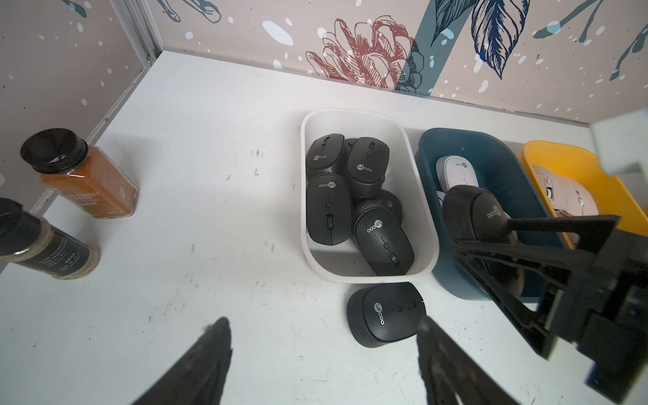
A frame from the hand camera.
Turn the picture a quarter turn clockwise: would the white mouse at [455, 172] be above or below the black mouse at [329, 213]?
Answer:
below
Does the left side of the frame lie nearer to the white mouse at [455, 172] than the right side does?
Answer:
no
